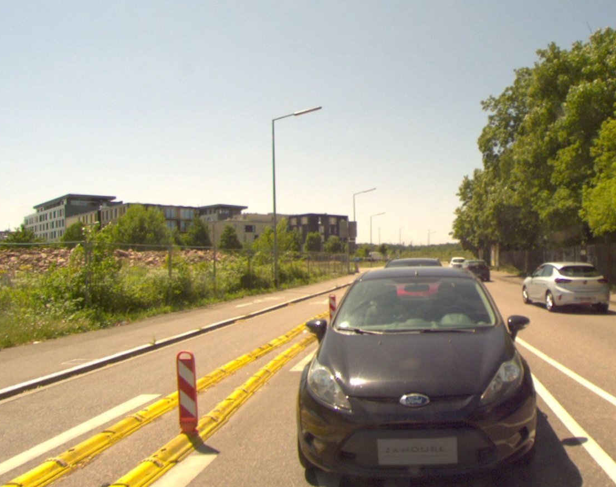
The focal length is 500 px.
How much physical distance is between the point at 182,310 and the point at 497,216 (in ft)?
69.5

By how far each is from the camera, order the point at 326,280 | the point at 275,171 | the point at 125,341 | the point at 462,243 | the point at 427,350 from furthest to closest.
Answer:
1. the point at 462,243
2. the point at 326,280
3. the point at 275,171
4. the point at 125,341
5. the point at 427,350

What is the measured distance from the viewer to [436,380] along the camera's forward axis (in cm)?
315

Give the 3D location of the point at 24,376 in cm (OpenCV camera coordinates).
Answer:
(-394, 196, 853)

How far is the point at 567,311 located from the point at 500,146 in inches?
978

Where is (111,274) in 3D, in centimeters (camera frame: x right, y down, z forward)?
(-484, 83, 1485)

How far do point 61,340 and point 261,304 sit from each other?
8.42 m

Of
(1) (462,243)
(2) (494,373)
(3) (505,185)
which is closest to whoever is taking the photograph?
(2) (494,373)

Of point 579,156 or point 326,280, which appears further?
point 326,280

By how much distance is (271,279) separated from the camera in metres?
26.5

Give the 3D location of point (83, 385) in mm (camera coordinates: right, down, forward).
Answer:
(-2963, 2002, 7950)

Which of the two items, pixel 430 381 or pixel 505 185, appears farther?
pixel 505 185

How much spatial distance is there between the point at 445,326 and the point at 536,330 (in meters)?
7.17

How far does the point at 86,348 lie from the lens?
10800 mm

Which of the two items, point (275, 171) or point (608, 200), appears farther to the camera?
point (275, 171)

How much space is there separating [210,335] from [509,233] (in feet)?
81.5

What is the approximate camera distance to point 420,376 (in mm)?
3199

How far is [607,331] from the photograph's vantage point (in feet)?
32.9

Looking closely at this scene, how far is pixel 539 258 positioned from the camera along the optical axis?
3273cm

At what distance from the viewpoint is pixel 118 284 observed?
13.8m

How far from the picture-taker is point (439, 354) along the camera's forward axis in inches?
143

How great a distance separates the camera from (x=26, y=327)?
11554mm

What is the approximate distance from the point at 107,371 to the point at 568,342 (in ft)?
26.2
